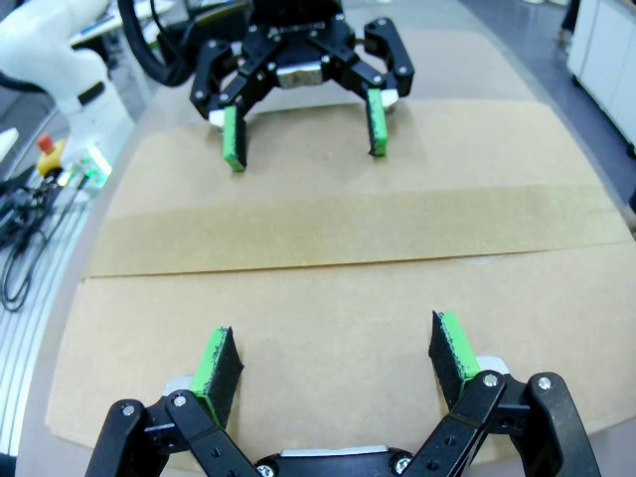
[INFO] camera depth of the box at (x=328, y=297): 16.4 cm
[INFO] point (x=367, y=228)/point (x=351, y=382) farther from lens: point (x=367, y=228)
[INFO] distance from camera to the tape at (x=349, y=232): 18.5 cm
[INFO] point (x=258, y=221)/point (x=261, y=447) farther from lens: point (x=258, y=221)
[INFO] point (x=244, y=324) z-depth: 16.3 cm
